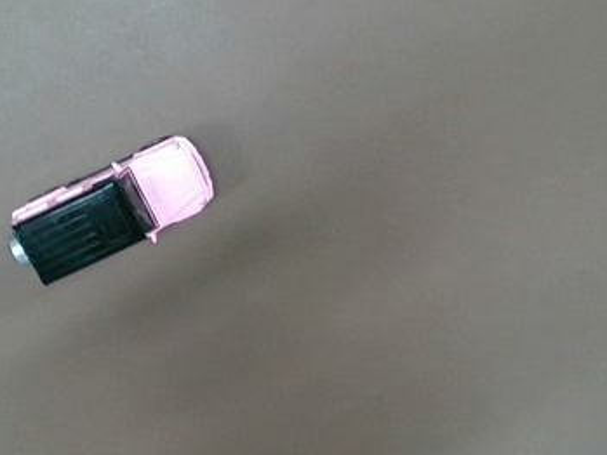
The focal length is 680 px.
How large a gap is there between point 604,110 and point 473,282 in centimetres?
15.3

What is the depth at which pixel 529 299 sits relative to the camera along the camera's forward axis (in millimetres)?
521

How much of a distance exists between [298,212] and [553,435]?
28.6 centimetres

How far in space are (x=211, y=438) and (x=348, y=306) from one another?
143 millimetres

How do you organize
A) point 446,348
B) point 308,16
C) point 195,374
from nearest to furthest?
point 308,16 < point 195,374 < point 446,348

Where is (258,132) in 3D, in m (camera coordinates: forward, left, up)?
(0.454, 0.031, 0.063)

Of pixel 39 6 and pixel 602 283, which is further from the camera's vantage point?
pixel 602 283

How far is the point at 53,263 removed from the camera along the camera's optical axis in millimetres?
409

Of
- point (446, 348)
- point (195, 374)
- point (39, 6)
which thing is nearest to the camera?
point (39, 6)

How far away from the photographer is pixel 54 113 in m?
0.425

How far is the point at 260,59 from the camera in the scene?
0.443 metres

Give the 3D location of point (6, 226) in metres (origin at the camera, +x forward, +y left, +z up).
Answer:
(0.434, 0.198, 0.001)

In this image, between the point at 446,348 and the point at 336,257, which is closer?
the point at 336,257

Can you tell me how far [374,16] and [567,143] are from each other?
6.67 inches

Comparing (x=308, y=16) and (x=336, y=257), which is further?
(x=336, y=257)

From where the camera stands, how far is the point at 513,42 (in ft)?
1.559

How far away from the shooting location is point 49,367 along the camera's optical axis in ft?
1.505

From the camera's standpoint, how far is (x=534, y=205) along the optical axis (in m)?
0.505

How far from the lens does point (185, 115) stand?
1.449 ft

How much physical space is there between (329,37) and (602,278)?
28.0 centimetres

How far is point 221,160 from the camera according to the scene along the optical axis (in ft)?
1.486

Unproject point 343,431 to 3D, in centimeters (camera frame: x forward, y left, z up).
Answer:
(51.5, -3.0, -15.7)

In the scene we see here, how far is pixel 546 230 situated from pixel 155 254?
286mm
